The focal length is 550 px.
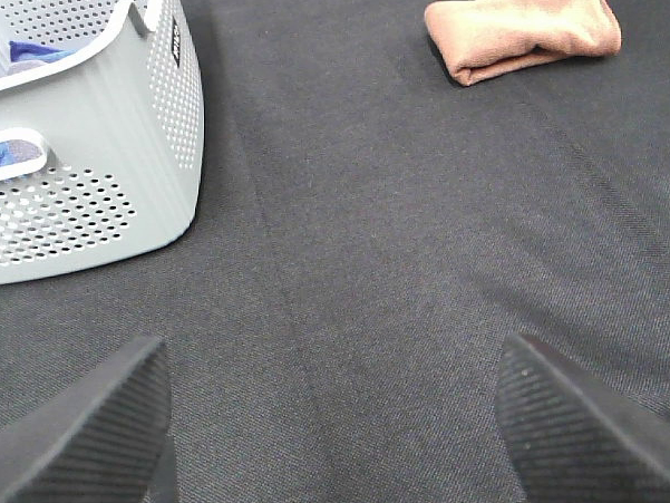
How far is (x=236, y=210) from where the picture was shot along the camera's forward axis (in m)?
0.478

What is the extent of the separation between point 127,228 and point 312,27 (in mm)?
352

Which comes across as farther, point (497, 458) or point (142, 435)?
point (497, 458)

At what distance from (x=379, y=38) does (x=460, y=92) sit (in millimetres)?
132

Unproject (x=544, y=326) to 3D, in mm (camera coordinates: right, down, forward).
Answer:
(144, 51, 384)

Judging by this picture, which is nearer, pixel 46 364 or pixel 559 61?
pixel 46 364

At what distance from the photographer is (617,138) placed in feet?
1.587

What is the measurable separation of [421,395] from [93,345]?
0.243 metres

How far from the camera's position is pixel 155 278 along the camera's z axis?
44.5 centimetres

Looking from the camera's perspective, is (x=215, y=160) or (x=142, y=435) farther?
(x=215, y=160)

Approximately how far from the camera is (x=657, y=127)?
0.486 m

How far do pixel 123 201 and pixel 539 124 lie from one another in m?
0.365

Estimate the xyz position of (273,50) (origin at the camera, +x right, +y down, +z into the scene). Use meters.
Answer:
(-0.069, -0.227, 0.617)

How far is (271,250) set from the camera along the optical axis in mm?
448

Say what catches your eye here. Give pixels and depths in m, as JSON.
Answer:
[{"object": "basket", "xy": [79, 153], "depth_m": 0.359}, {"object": "towel", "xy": [524, 32], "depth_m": 0.536}]

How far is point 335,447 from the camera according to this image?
34.8 cm

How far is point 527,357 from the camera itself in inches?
4.18

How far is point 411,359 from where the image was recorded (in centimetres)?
37.8
